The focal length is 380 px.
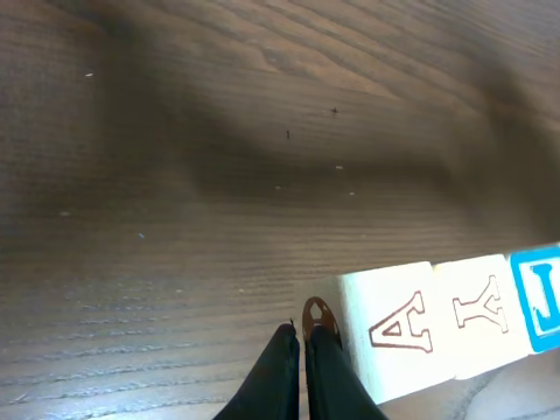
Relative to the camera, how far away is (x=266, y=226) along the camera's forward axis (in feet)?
0.68

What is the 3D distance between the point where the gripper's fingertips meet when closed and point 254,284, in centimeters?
10.6

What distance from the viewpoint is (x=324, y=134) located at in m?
0.23

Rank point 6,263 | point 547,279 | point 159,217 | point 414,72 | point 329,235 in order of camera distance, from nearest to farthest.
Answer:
1. point 547,279
2. point 6,263
3. point 159,217
4. point 329,235
5. point 414,72

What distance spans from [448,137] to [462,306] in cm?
21.2

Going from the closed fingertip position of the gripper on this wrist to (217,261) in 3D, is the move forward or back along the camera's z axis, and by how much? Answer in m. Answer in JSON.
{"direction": "forward", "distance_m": 0.097}

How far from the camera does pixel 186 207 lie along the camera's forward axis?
0.618 ft

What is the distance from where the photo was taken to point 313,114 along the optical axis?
8.99 inches

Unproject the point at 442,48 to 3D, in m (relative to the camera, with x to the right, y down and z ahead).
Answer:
(0.130, -0.129, 0.292)

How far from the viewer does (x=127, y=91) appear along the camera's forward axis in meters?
0.18

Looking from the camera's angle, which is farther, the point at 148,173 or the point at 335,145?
the point at 335,145

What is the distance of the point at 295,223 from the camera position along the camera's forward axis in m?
0.21

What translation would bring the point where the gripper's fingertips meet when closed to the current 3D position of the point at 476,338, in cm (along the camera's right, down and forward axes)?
(5.0, 0.2, 0.7)

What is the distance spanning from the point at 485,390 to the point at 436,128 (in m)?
0.20

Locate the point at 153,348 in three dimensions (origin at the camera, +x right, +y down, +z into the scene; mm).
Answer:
(-57, 63, 175)

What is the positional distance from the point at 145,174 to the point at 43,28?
7.4 centimetres

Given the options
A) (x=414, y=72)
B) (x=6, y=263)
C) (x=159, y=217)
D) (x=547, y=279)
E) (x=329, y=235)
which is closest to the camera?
(x=547, y=279)

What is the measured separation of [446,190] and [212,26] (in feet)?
0.64

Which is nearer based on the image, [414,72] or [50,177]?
[50,177]

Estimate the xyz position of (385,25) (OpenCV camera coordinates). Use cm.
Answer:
(7.6, -13.2, 26.6)

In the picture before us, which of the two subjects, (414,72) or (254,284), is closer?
(254,284)

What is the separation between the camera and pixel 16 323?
15.4cm

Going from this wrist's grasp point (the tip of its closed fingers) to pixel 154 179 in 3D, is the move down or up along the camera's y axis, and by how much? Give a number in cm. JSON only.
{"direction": "up", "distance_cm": 4.9}

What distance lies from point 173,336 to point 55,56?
0.14 meters

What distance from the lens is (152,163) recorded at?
184 millimetres

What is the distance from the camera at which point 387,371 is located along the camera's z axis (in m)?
0.09

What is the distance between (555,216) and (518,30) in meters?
0.18
